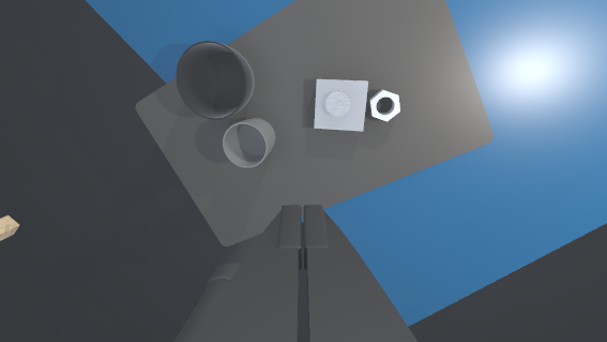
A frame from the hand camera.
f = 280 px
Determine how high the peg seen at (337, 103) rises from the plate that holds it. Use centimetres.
0.7
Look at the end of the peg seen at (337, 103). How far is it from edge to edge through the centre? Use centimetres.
3.5
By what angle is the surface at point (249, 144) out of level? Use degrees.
1
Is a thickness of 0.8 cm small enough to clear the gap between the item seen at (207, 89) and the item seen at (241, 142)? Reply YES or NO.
YES
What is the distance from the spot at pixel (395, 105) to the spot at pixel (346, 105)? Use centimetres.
6.8
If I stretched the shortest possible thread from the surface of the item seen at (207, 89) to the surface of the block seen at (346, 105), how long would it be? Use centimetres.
9.1
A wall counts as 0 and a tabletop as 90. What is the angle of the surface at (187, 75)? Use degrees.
6
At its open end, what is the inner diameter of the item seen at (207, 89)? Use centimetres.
9.9
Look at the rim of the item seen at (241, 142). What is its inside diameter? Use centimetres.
6.3
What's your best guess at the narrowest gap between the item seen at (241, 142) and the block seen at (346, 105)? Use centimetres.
6.5
